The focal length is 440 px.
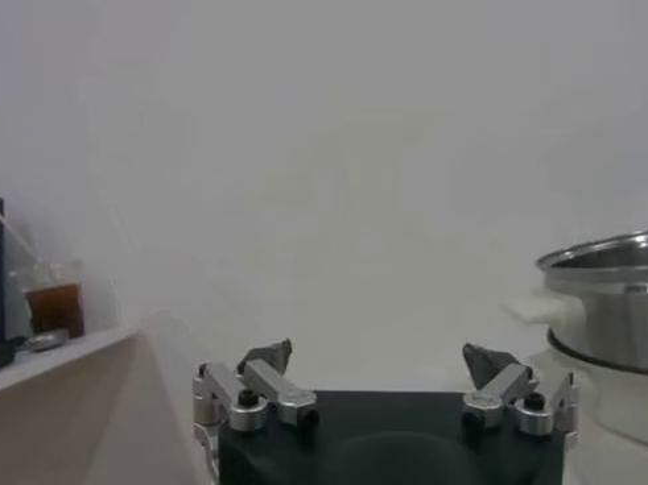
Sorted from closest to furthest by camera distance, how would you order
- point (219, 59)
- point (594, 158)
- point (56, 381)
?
point (594, 158) < point (219, 59) < point (56, 381)

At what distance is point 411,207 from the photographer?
0.706m

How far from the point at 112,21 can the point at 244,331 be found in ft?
1.883

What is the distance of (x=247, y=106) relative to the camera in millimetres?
743

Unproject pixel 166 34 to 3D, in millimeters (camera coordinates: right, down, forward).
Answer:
(-262, -349, 760)

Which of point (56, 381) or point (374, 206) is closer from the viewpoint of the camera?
point (374, 206)

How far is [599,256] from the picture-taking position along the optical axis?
45.3cm

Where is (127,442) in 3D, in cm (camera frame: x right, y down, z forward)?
(-35.0, 35.8, 80.1)

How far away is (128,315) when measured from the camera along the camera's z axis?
2.612 ft

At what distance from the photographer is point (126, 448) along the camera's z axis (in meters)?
0.801

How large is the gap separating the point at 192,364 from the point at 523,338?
1.851ft

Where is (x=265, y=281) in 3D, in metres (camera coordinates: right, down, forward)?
(-0.097, 0.066, 0.750)

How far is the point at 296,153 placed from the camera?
73.3 cm

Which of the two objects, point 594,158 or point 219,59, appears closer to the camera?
point 594,158

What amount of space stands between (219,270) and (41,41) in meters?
0.505

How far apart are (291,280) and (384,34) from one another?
429 millimetres

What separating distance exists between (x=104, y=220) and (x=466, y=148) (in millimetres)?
633

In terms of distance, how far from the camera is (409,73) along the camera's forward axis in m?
0.698

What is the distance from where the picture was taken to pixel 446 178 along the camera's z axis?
2.282ft

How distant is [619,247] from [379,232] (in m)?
0.352

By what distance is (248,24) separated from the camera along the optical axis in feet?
2.411

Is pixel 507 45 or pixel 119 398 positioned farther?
pixel 119 398

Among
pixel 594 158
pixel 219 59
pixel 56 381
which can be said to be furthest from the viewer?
pixel 56 381
